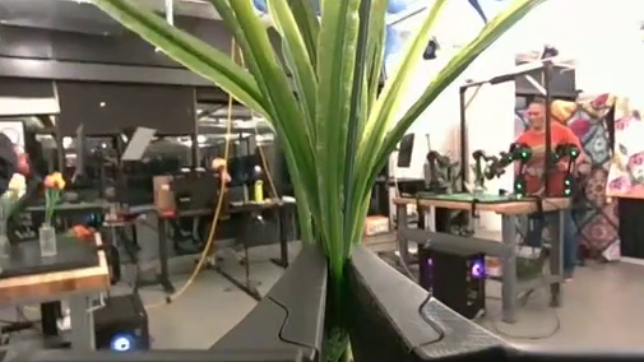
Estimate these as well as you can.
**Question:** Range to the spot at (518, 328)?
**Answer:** ~285cm

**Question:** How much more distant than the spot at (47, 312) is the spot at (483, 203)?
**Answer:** ~72cm

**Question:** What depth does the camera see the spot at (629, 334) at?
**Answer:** ~271cm

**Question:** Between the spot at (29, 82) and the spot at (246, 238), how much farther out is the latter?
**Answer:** ~95cm

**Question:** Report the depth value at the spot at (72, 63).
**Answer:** ~380cm

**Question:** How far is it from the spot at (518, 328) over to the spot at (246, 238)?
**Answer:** ~283cm

